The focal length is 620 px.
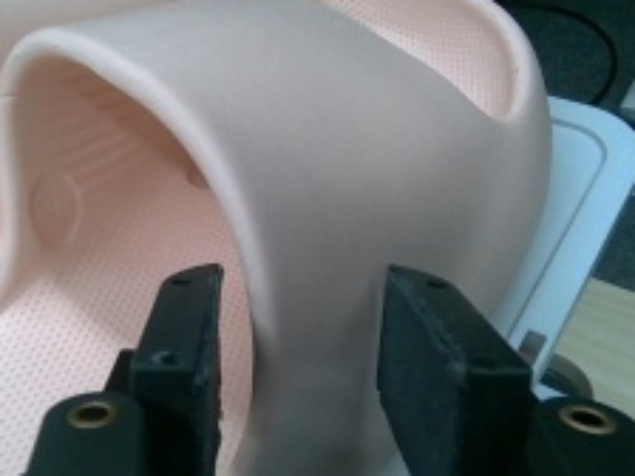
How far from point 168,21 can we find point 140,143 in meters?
0.07

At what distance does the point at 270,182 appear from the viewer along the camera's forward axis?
0.268ft

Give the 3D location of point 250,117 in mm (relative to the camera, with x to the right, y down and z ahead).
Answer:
(-11, -19, 97)

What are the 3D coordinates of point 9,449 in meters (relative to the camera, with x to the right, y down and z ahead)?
(-0.062, 0.043, 0.116)

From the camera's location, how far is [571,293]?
0.16m

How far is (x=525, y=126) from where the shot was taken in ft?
0.51

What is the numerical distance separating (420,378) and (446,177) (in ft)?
0.16

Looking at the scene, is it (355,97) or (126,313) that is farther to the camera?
(126,313)

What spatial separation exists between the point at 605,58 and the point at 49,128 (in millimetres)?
1632

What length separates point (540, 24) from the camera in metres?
1.66

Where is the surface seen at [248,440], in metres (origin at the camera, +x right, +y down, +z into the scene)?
(-0.011, 0.031, 0.092)

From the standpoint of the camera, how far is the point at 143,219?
0.521 ft

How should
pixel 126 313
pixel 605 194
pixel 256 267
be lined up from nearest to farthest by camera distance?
pixel 256 267 < pixel 126 313 < pixel 605 194

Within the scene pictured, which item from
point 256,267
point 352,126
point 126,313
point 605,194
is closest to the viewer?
point 256,267

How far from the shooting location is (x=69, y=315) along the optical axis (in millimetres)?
137

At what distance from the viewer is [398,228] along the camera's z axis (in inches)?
3.97

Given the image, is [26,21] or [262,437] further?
[26,21]

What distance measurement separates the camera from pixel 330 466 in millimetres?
112

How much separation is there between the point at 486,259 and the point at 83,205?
9.4cm

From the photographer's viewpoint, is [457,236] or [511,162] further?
[511,162]

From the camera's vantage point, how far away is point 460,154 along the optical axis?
0.401 feet

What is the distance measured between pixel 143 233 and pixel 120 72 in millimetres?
78

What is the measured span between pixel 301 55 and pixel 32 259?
8.0 cm
